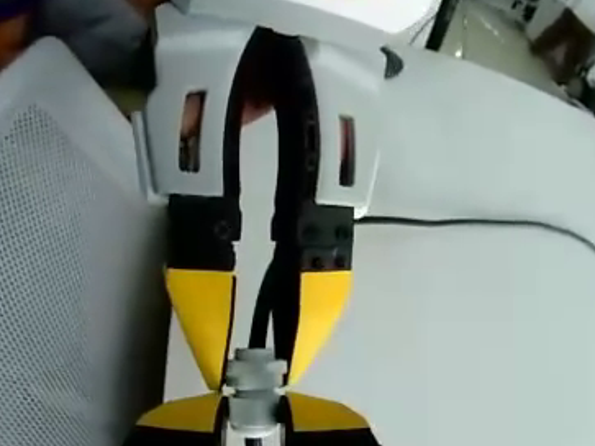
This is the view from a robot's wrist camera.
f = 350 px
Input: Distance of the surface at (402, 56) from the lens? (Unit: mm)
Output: About 485 mm from the camera.
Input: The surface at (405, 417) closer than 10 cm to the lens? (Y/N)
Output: N
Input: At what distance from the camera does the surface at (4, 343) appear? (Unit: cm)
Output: The camera is 13.7 cm from the surface at (4, 343).
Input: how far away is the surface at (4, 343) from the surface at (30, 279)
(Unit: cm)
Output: Approximately 4.6 cm.
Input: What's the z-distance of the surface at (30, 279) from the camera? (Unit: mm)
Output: I'd say 166 mm.
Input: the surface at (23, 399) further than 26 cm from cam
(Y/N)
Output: N
